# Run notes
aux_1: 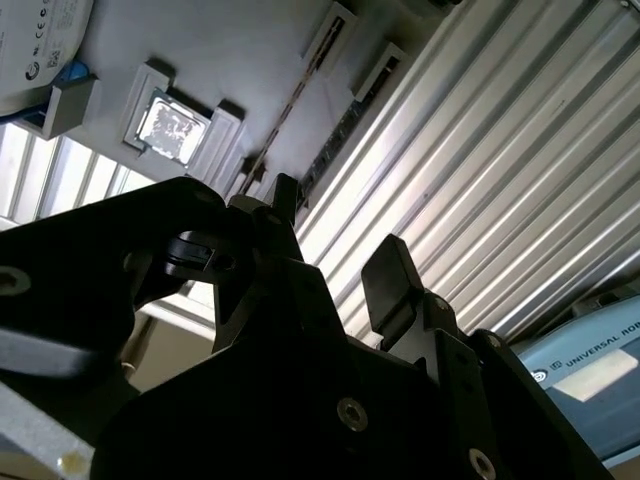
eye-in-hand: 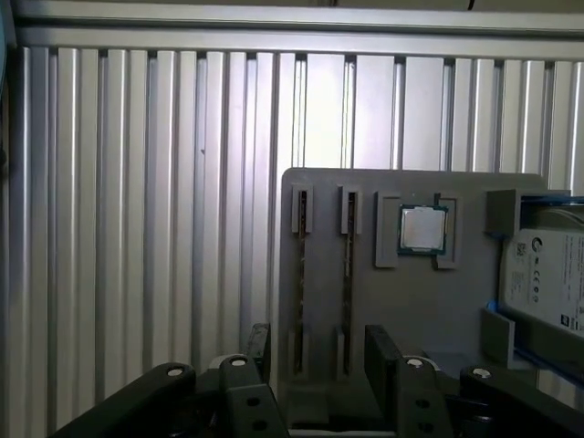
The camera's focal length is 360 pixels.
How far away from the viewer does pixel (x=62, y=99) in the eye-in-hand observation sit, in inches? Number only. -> 11.3
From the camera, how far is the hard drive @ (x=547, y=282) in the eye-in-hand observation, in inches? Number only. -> 8.9
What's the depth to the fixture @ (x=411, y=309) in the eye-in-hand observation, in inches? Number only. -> 11.2
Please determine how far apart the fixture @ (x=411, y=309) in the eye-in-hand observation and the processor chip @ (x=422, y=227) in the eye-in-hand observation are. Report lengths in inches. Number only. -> 2.6
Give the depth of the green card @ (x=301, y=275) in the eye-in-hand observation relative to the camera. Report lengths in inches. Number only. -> 11.1
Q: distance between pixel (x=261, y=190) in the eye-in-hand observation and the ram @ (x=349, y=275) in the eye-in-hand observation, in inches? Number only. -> 3.8
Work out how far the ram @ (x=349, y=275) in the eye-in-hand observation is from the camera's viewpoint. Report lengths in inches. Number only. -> 10.9
